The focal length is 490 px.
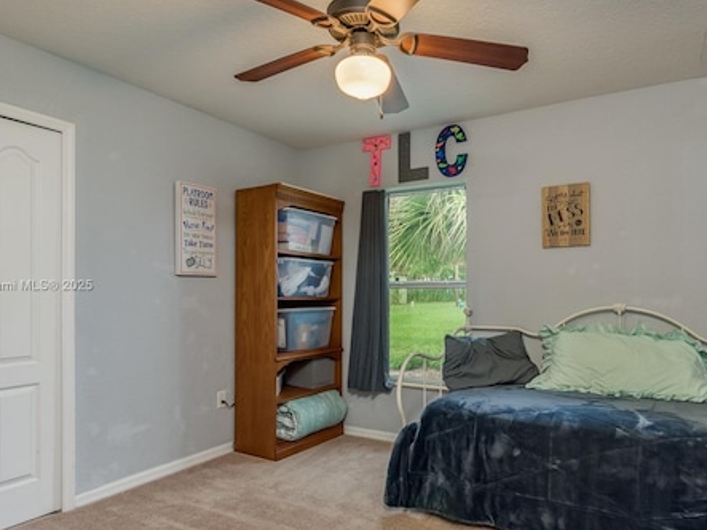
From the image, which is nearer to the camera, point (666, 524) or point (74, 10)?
point (666, 524)

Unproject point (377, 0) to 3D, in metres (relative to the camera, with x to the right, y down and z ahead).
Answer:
(0.08, -0.85, 1.61)

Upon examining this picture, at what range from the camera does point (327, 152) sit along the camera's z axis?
415cm

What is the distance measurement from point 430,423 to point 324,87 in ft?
6.57

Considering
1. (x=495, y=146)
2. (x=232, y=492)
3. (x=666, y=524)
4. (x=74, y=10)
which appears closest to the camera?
(x=666, y=524)

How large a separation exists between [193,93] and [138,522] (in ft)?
7.96

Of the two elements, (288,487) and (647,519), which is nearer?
(647,519)

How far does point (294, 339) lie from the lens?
11.8ft

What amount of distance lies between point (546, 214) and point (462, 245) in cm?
65

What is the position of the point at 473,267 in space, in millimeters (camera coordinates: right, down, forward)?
(855, 20, 3385)

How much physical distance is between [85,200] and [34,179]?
0.24m

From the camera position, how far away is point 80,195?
280 cm

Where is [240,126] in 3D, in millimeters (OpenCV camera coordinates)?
(-819, -1014, 3758)

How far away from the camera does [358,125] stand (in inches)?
142

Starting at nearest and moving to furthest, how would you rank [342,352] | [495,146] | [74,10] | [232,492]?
1. [74,10]
2. [232,492]
3. [495,146]
4. [342,352]

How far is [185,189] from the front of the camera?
3318 millimetres

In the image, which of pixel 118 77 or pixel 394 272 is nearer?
pixel 118 77

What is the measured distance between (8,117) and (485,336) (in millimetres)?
2923

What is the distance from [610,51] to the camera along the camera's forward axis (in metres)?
2.40

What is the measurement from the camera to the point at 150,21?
92.6 inches

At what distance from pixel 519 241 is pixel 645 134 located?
3.19ft

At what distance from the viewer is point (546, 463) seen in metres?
2.08

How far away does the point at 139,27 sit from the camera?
94.9 inches
